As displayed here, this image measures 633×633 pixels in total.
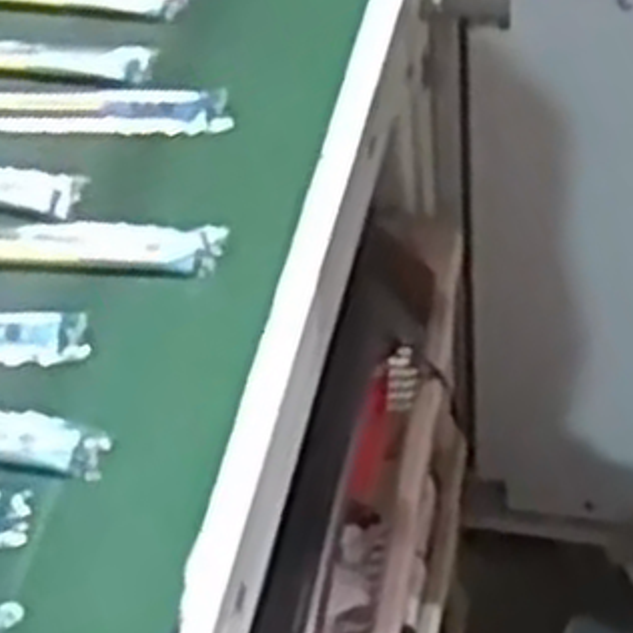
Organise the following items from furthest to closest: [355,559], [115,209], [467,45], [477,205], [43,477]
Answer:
[477,205] → [467,45] → [355,559] → [115,209] → [43,477]

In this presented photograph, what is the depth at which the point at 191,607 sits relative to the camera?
0.539m

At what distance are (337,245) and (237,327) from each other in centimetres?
7.7

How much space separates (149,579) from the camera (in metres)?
0.548

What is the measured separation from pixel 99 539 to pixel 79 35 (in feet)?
1.015

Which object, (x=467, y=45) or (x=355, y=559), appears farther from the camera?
(x=467, y=45)

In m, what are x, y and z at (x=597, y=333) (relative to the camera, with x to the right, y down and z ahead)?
(0.184, 0.011, 0.986)

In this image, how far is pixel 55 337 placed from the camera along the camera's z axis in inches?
24.53

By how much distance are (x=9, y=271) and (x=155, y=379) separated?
0.088m

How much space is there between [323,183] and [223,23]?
0.132m

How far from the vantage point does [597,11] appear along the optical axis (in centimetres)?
79.9

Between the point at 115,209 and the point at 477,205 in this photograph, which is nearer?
the point at 115,209

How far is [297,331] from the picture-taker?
0.620 metres

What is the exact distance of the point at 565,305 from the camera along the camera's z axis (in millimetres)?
971

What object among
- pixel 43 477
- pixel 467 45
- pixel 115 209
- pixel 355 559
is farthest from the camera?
pixel 467 45

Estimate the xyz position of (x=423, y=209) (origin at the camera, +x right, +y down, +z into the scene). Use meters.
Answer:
(0.063, -0.063, 0.885)

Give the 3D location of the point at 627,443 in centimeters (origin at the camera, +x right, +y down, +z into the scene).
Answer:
(21.5, 8.8, 104.4)

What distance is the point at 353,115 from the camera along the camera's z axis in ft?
2.310

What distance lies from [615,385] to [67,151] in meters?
0.463

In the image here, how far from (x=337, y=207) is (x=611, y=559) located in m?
0.577

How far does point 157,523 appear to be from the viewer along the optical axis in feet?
1.836

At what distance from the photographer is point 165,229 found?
64.7cm
